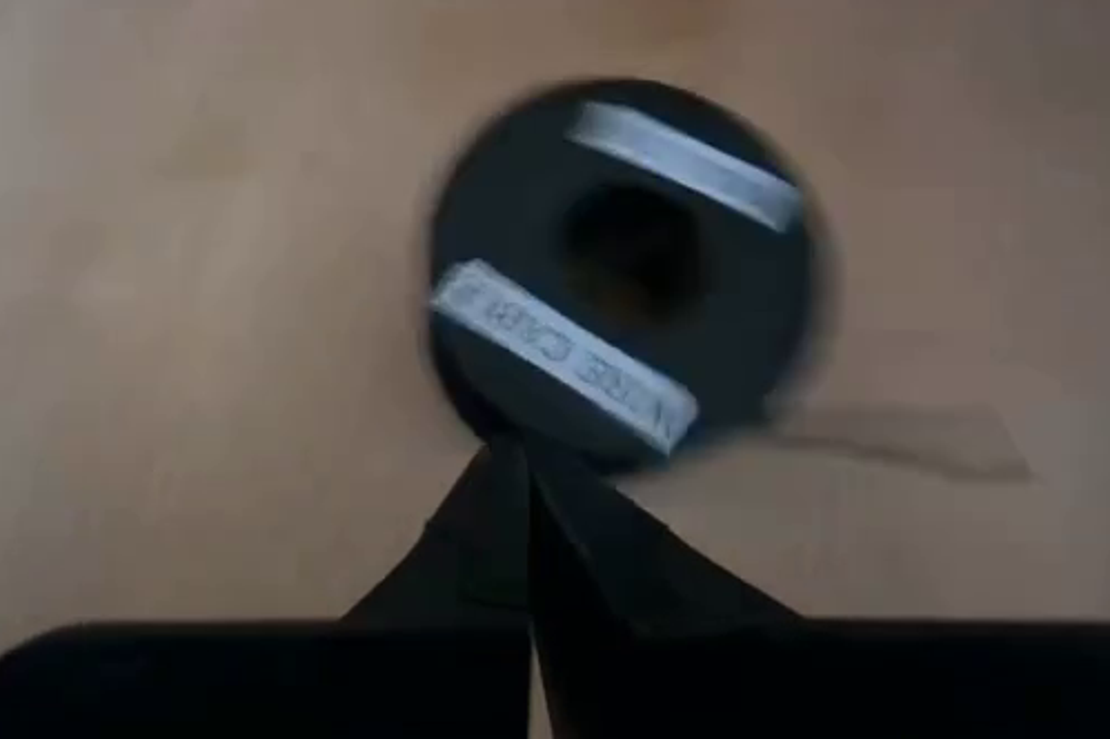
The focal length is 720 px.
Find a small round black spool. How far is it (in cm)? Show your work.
Pixel: (670, 272)
Endpoints: (481, 131), (799, 348)
Size in the image = sqrt((799 - 481)^2 + (348 - 131)^2) = 385 px
Actual size ≈ 6.6 cm
Distance from the camera = focal length * actual size / size in the image = 720 * 6.6 / 385 = 12.3 cm
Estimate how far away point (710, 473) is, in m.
0.143
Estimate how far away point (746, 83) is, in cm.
17.0
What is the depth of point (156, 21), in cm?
17.1
